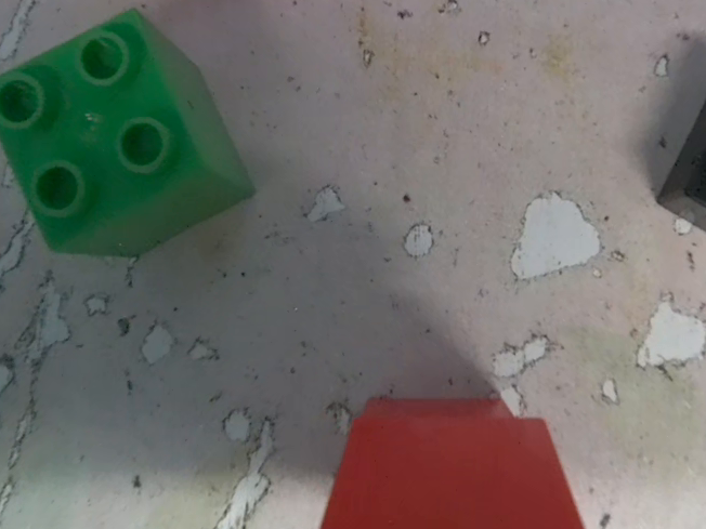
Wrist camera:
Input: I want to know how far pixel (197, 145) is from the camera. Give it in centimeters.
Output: Looks like 13.6cm.
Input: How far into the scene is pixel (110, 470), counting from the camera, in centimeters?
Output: About 17.6cm.
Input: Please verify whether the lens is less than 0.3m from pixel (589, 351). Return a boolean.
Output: True
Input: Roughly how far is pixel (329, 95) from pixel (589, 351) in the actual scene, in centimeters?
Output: I'd say 8.2cm.
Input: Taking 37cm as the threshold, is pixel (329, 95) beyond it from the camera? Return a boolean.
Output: False
